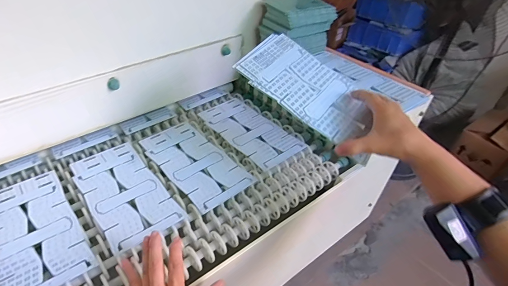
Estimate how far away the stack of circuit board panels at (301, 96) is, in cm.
51.7
